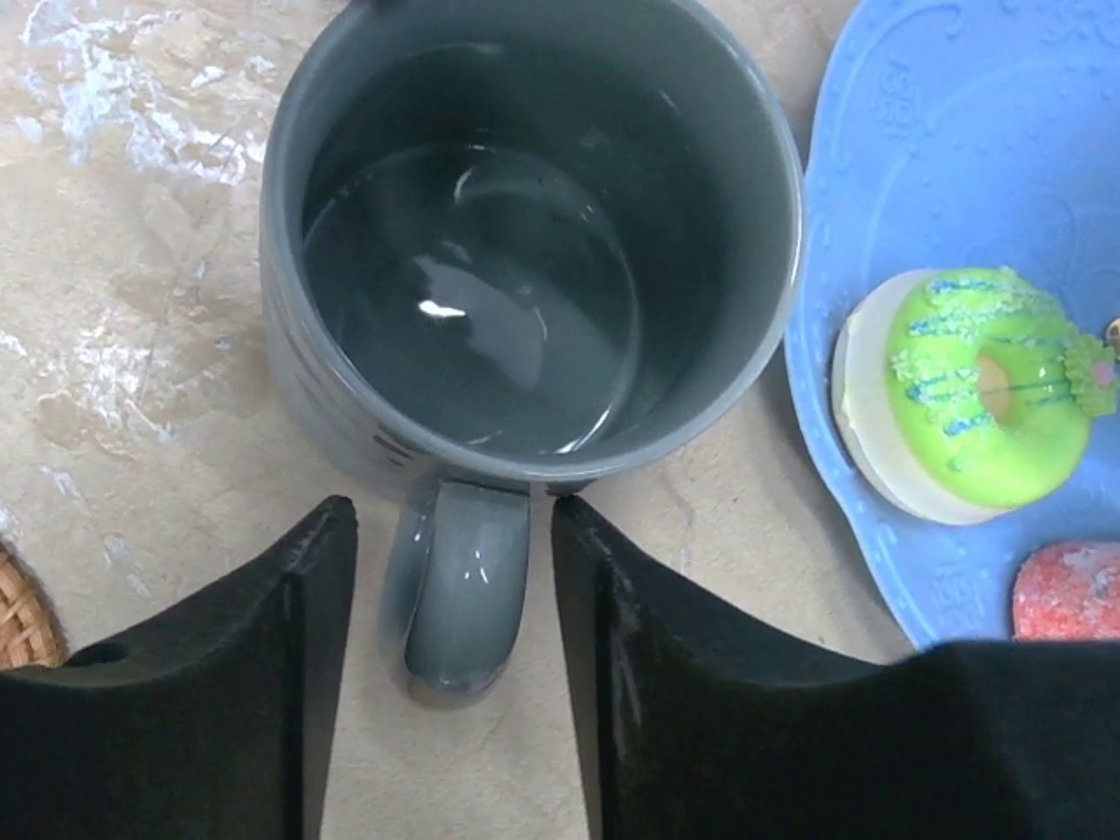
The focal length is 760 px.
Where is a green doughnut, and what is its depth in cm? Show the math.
Location: (1000, 384)
Opposite edges: (905, 299), (1073, 467)
Span in pixels = sqrt((1073 - 905)**2 + (467 - 299)**2) = 238 px
Real span ~ 6.0 cm
Depth = focal length * real span / span in pixels = 760 * 6.0 / 238 = 19.2 cm
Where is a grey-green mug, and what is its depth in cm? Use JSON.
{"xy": [531, 184], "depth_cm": 17.8}
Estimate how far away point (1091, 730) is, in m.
0.034
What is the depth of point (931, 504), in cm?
19.1
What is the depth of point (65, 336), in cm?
18.7
